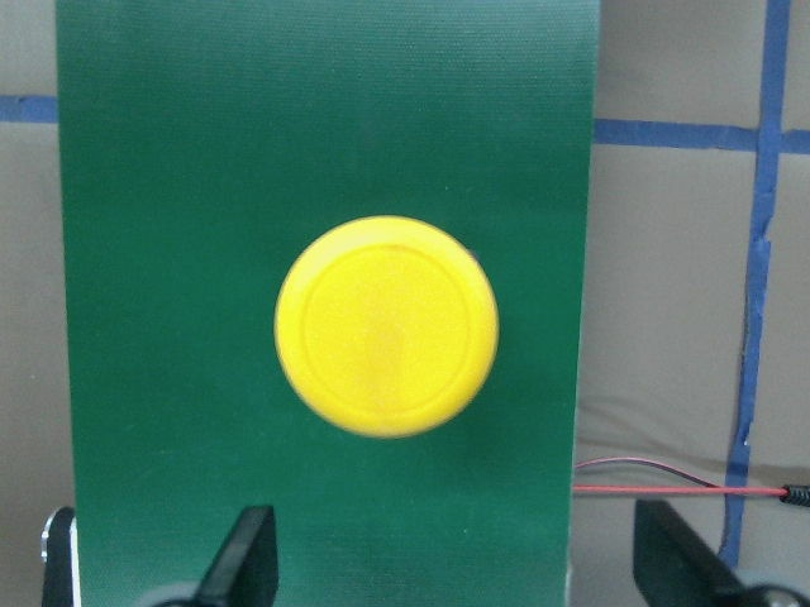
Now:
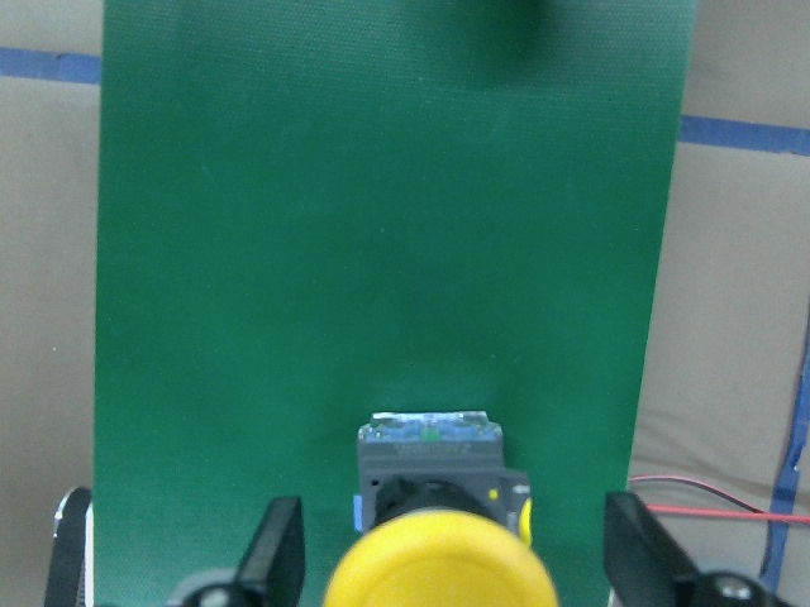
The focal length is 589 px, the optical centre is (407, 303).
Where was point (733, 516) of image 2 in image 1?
[691, 492]
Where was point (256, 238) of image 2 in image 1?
[213, 260]
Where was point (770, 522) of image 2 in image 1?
[726, 496]
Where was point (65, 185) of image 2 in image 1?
[34, 220]
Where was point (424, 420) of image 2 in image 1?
hidden
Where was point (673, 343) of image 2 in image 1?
[621, 332]
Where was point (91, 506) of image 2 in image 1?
[75, 521]
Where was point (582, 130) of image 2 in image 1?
[506, 143]
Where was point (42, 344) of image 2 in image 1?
[21, 374]
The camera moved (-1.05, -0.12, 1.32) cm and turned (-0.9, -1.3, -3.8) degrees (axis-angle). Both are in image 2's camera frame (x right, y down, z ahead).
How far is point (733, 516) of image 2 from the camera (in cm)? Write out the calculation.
In image 1: (691, 492)
Lens distortion: small
With the camera's turn undone = (691, 492) rotated by (0.9, 1.3, 3.8) degrees = (693, 503)
Shift in x = 693 − 733 = -40 px
Pixels from centre = 693 − 407 = 286 px
Depth = (focal length × move right − pixels from centre × move ahead) ÷ shift = (589 × (-1.05) − 286 × 1.32) ÷ (-40) = (-618.45 − 377.52) ÷ (-40) = -995.97 ÷ (-40) = 24.9 cm
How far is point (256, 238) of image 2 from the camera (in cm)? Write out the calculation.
In image 1: (213, 260)
Lens distortion: small
With the camera's turn undone = (213, 260) rotated by (0.9, 1.3, 3.8) degrees = (231, 239)
Shift in x = 231 − 256 = -25 px
Pixels from centre = 231 − 407 = -176 px
Depth = (focal length × move right − pixels from centre × move ahead) ÷ shift = (589 × (-1.05) − (-176) × 1.32) ÷ (-25) = (-618.45 − (-232.32)) ÷ (-25) = -386.13 ÷ (-25) = 15.4 cm
